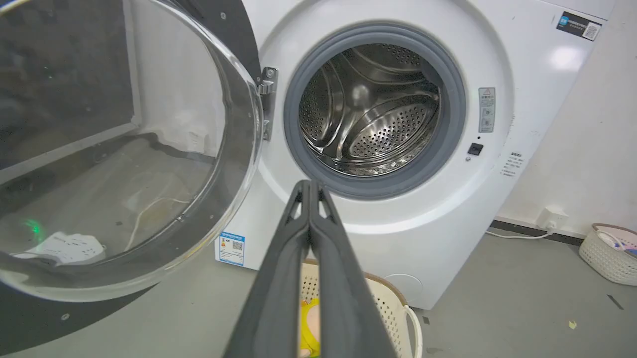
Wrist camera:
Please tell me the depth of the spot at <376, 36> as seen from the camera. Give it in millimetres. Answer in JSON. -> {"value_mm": 392}
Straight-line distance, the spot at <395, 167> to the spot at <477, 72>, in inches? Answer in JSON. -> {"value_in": 9.0}
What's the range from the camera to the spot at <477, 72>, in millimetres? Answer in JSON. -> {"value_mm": 394}
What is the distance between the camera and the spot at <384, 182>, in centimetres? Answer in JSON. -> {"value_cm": 52.4}
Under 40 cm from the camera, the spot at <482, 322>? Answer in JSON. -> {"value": false}
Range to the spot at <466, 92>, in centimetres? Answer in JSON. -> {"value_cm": 41.4}
